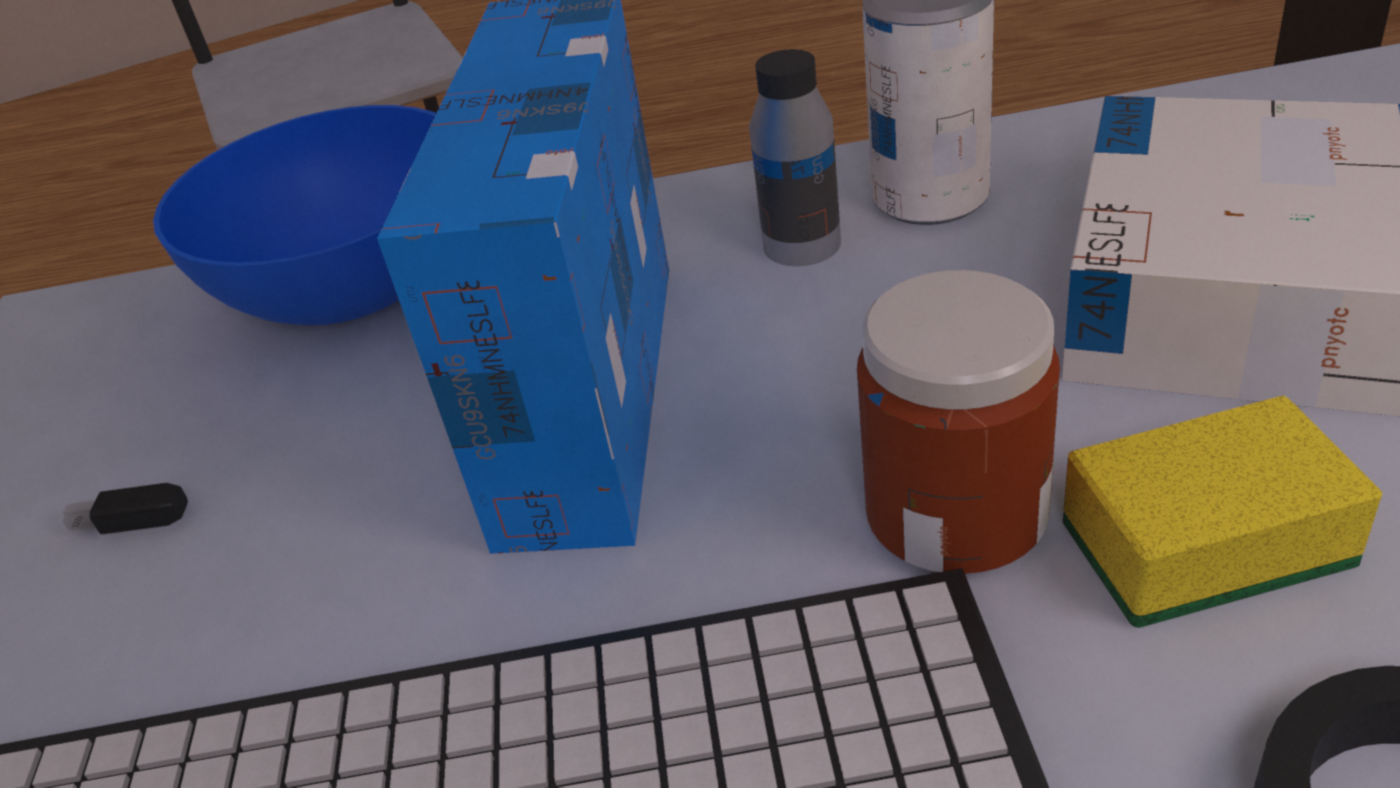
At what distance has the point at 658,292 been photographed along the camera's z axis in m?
0.617

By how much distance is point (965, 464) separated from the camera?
42.5cm

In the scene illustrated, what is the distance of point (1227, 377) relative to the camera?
0.518m

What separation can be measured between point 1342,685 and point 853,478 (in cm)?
20.2

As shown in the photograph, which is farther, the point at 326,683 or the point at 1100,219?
the point at 1100,219

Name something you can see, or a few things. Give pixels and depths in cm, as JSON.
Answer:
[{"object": "bowl", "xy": [296, 213], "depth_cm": 72.5}, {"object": "jar", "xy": [958, 419], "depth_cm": 41.5}]

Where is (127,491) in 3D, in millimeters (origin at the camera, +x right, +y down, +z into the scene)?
(-266, 45, 555)

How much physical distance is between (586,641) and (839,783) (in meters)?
0.112

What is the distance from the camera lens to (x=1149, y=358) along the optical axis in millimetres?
525

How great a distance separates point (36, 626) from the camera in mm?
516

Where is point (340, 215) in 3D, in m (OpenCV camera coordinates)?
(-0.220, -0.109, 0.731)

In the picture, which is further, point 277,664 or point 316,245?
point 316,245

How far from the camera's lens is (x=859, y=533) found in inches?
19.42

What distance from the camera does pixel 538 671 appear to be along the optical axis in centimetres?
43.9

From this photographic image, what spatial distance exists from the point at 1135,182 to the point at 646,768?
0.347 metres

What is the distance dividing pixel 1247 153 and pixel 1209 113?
42 mm

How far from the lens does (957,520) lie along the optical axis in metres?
0.444

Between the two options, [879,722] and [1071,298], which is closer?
[879,722]
